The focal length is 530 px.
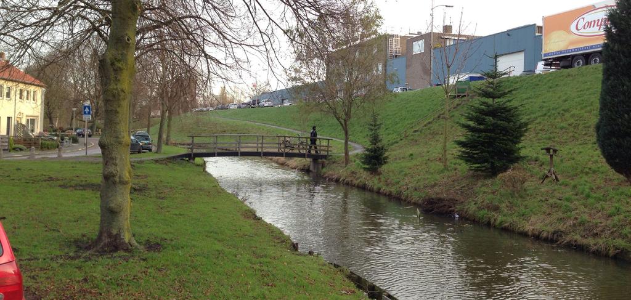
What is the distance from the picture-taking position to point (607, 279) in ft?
37.3

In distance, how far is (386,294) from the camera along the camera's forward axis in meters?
9.12

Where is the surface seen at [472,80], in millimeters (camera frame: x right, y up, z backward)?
(14825, 6582, -50031)

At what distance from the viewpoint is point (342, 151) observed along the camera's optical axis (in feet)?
126

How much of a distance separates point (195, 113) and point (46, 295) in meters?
27.3

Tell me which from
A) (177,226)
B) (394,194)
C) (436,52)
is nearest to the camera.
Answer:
(177,226)

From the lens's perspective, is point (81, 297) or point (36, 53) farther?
point (36, 53)

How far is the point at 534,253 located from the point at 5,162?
19763mm

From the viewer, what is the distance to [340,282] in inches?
357

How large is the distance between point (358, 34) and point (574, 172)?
34.0 feet

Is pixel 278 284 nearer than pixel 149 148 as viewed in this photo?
Yes

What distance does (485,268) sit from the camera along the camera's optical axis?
40.2 feet

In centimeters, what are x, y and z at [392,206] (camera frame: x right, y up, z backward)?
(314, -230, -2169)

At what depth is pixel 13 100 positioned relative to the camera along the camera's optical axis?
47406mm

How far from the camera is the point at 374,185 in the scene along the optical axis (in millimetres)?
26281

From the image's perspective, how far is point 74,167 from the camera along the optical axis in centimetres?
2105

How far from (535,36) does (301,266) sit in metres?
46.7

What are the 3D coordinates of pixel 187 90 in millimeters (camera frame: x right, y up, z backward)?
(-3347, 1541, -13789)

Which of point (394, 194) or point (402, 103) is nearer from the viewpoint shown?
point (394, 194)

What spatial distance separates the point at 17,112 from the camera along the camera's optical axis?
49.2 meters

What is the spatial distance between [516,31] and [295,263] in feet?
159

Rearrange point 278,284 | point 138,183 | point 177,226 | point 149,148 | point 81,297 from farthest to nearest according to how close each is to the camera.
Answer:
point 149,148, point 138,183, point 177,226, point 278,284, point 81,297

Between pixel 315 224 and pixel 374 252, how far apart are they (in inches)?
150
